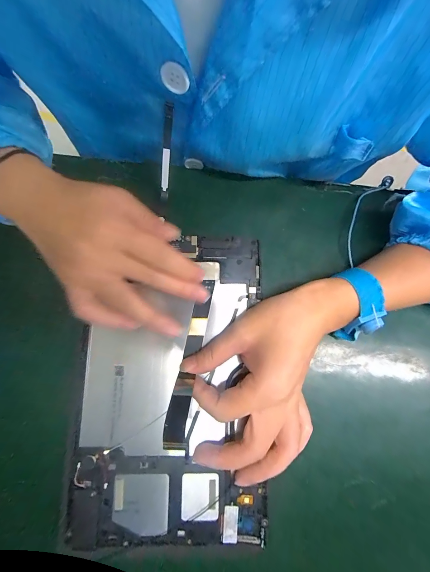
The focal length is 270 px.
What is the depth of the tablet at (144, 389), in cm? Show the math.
Edge pixels: (182, 235), (192, 546)
Actual span ≈ 25.9 cm
Span in pixels = √((192 − 182)² + (546 − 235)²) = 311 px
Distance from the camera = focal length × actual span ÷ span in pixels = 270 × 25.9 ÷ 311 = 22.5 cm
